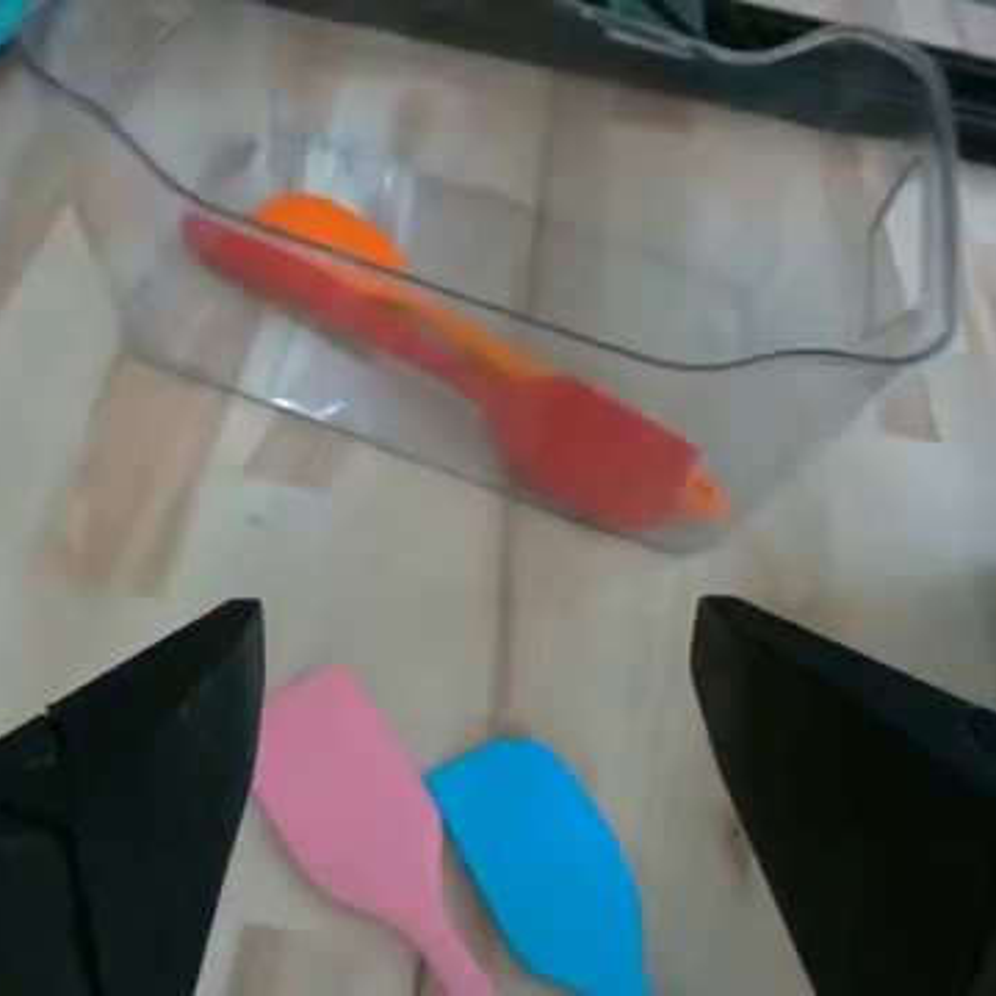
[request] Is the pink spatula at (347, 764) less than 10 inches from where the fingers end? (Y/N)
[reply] Y
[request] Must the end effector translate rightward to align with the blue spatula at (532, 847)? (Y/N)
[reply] Y
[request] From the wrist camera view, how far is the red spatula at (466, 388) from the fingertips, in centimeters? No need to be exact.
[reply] 16 centimeters
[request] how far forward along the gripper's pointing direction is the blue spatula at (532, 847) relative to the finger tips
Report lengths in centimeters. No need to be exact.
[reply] 9 centimeters
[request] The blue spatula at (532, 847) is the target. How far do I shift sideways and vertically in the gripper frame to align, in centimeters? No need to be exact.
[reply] right by 2 centimeters / down by 11 centimeters
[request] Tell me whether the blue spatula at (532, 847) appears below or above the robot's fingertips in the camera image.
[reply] below
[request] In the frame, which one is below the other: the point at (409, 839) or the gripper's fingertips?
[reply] the point at (409, 839)
